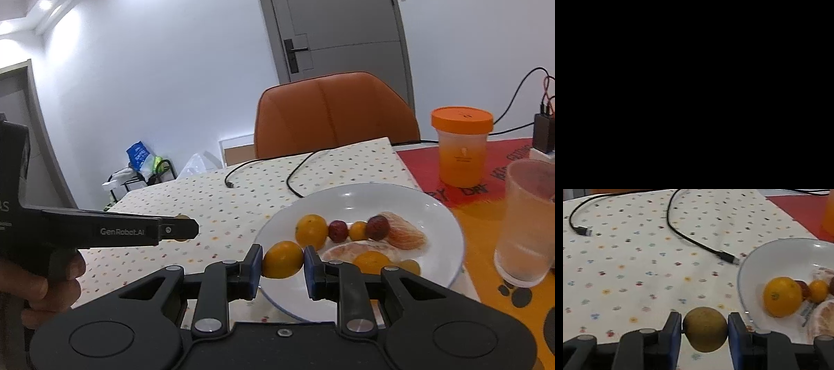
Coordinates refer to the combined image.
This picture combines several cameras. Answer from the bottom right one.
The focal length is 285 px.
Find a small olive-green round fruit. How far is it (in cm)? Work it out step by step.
Pixel: (705, 328)
Edges: (694, 308), (718, 349)
Span in pixels = √((718 − 694)² + (349 − 308)²) = 48 px
Actual span ≈ 2.4 cm
Distance = focal length × actual span ÷ span in pixels = 285 × 2.4 ÷ 48 = 14.2 cm
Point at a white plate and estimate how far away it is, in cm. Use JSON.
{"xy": [820, 250], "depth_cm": 32.7}
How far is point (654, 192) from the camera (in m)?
0.486
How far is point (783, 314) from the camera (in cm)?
25.5
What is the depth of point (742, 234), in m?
0.397
